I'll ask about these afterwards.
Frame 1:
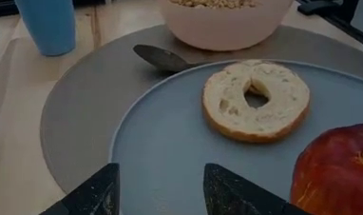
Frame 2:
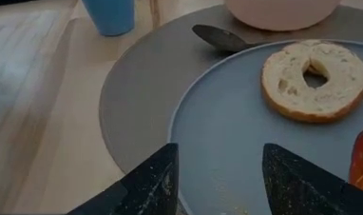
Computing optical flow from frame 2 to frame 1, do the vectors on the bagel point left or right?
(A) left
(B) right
(A)
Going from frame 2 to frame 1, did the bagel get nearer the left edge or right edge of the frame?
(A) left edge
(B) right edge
(A)
